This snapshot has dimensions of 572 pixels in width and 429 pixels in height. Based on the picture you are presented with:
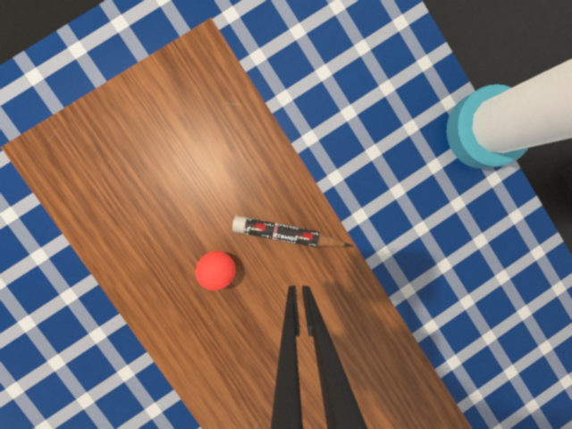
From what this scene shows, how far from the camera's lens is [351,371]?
28.2cm

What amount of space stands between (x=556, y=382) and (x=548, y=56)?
1.397 meters

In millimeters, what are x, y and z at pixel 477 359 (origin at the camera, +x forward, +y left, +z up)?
(291, -234, -177)

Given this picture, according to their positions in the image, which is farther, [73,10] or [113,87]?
[73,10]

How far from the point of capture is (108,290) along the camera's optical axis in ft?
0.866

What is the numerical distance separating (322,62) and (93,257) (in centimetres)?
33.5

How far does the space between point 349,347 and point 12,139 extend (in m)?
0.437

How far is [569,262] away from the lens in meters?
0.294

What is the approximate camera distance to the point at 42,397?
26.4cm

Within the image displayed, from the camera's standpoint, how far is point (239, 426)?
277mm

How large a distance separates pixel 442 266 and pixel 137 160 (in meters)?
0.372

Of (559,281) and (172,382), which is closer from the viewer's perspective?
(172,382)

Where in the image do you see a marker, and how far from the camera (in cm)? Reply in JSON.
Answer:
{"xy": [284, 232], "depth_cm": 25.5}

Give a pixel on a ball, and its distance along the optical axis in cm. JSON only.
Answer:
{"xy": [215, 271], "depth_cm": 23.1}

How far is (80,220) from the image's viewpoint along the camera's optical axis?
0.853ft

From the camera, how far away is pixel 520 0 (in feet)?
3.327

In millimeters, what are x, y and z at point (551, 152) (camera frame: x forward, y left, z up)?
(1043, -1162, 271)

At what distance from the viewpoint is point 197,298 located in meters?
0.270
